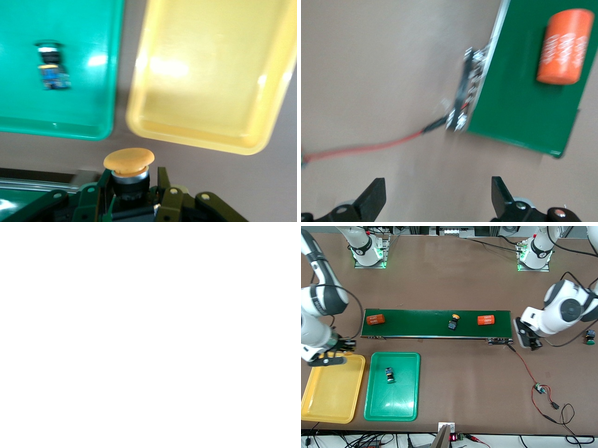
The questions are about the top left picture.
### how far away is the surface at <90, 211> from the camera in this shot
Estimated at 9.0 cm.

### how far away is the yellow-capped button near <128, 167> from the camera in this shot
Estimated at 13.3 cm.

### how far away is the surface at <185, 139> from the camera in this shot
Estimated at 32.8 cm.

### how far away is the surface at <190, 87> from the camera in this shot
Estimated at 33.3 cm.

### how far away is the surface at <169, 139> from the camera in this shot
Estimated at 32.7 cm.

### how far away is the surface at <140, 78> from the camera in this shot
Estimated at 30.1 cm.

